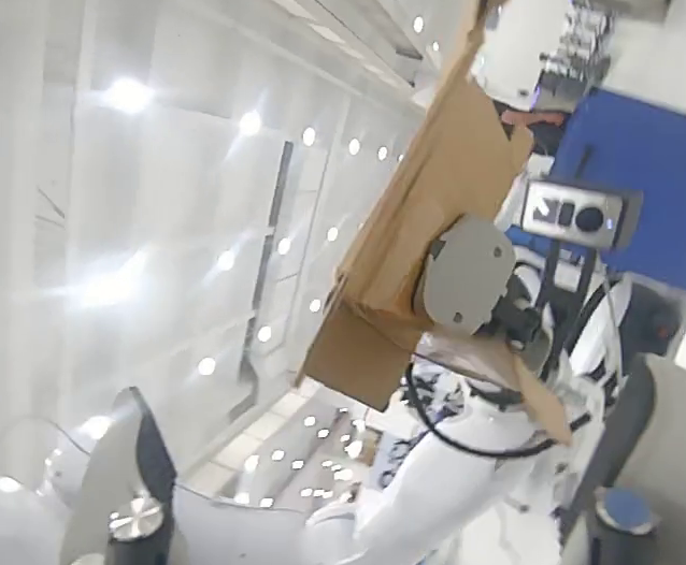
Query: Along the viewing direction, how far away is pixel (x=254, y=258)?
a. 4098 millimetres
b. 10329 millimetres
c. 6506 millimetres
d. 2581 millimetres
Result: c
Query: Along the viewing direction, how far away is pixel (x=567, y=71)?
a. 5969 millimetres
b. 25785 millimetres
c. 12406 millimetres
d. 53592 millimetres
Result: a
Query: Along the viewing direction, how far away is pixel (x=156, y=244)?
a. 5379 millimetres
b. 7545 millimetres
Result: a
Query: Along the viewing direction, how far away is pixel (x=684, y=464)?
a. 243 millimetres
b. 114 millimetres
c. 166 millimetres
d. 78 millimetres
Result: d
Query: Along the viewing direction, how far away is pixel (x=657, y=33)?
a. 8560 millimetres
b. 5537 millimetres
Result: b
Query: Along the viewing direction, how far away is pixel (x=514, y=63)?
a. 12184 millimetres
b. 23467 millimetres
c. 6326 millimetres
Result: c
